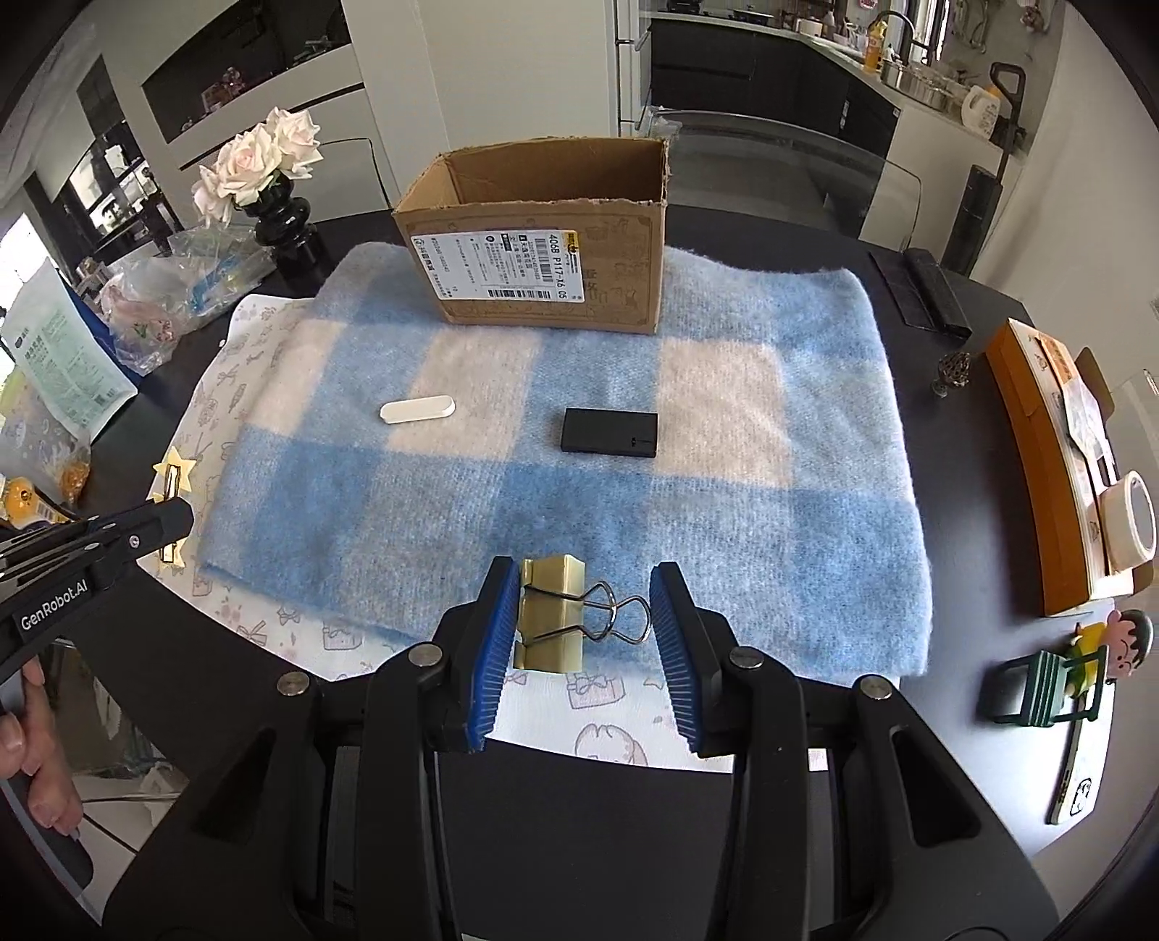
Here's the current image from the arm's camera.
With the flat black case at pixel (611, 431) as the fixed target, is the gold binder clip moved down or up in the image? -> up
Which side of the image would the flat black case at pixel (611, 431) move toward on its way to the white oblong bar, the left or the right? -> left
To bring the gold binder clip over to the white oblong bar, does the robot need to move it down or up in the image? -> up
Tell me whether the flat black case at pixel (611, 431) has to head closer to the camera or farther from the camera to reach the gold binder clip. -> closer
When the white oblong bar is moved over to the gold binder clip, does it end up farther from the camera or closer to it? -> closer
